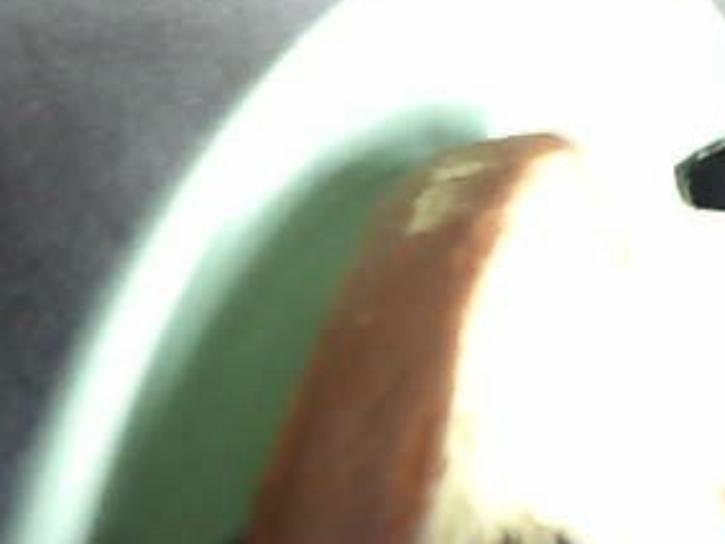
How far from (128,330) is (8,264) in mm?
174

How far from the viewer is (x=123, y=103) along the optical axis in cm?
29.6

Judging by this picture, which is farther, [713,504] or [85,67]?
[85,67]

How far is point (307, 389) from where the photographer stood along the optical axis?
0.366 feet

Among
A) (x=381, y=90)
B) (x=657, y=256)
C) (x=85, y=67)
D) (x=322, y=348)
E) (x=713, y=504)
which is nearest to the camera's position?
(x=322, y=348)

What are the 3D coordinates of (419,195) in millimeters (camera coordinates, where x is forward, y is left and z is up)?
(126, -6, 8)

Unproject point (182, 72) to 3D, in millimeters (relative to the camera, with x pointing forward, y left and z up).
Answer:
(307, 47, 52)

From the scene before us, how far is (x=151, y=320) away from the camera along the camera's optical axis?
10.8 cm

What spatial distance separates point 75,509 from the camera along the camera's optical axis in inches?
3.93

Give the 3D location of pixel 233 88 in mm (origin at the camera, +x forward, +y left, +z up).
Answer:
(315, 34, 49)

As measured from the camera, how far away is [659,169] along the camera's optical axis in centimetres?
19.7

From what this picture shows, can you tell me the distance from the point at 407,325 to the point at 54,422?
0.109 feet

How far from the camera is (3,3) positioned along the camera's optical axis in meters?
0.29

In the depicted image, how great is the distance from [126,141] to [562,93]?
147 millimetres

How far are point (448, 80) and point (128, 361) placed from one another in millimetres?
67

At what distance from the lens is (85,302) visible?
0.28 meters

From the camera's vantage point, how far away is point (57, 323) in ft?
0.89

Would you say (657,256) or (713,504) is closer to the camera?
(713,504)

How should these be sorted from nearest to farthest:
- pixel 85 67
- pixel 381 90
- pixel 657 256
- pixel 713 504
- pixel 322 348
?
pixel 322 348 < pixel 381 90 < pixel 713 504 < pixel 657 256 < pixel 85 67

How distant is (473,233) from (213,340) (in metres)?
0.03

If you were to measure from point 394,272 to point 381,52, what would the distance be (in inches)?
1.47

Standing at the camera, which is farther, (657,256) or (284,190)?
(657,256)

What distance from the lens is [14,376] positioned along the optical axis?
0.26 metres
